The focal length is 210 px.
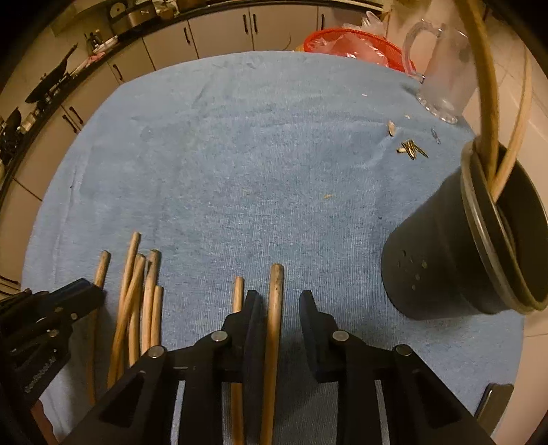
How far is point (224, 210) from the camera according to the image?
15.0 cm

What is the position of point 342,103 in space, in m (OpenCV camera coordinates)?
(0.073, -0.156, 0.191)

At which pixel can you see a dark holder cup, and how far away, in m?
(455, 253), 0.058 m

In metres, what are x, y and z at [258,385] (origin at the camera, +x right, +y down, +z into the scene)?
(-0.012, 0.090, 0.110)

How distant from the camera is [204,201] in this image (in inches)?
6.03

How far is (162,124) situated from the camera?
0.631 feet

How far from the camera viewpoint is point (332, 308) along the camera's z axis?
0.125 metres

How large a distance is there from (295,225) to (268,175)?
0.048 m

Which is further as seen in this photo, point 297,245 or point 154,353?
point 297,245

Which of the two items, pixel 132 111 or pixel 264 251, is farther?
pixel 132 111

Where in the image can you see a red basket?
(356,44)

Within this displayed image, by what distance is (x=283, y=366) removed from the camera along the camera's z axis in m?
0.115

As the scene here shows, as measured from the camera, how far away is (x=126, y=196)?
6.29 inches

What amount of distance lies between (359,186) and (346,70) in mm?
227

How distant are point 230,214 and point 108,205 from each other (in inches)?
5.34

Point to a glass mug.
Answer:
(441, 68)

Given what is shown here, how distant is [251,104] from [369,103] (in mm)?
139

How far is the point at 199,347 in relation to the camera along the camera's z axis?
6.9cm

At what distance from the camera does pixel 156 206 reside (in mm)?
154

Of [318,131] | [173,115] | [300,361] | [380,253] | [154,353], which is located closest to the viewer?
[154,353]
